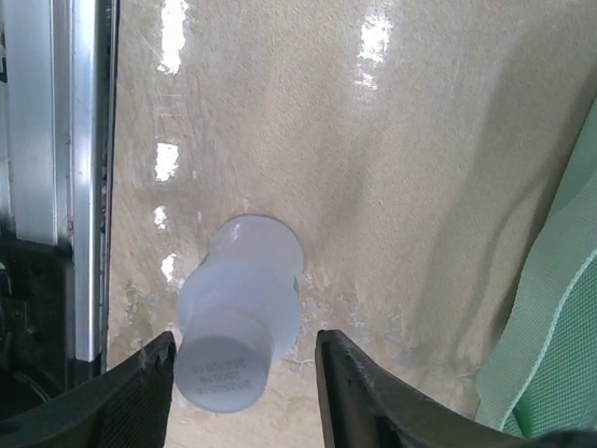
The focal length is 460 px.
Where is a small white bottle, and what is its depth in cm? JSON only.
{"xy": [238, 307], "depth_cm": 14.6}
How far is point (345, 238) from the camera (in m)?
0.225
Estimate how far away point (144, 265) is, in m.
0.240
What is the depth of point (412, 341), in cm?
24.2
